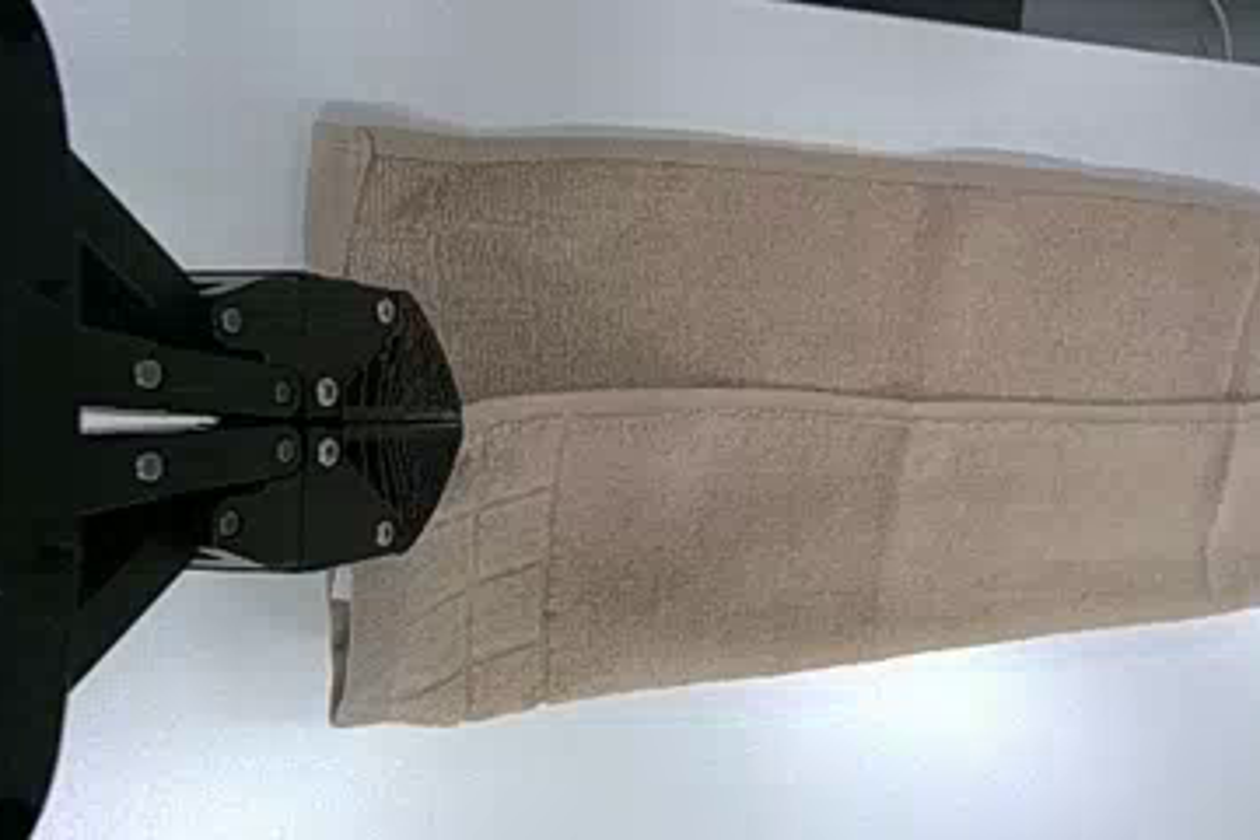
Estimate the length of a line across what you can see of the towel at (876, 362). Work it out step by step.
Physical span ~ 21.5 cm
Opposite edges: (876, 159), (876, 656)
Apparent span = 656 - 159 = 497 px
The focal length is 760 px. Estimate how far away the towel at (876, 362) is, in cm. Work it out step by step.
Distance = focal length * physical span / apparent span = 760 * 21.5 / 497 = 32.9 cm
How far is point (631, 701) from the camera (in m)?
0.312
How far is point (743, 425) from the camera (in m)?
0.294
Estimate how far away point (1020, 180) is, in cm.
31.2
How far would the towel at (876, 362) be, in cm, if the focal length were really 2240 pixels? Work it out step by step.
Distance = focal length * physical span / apparent span = 2240 * 21.5 / 497 = 96.9 cm
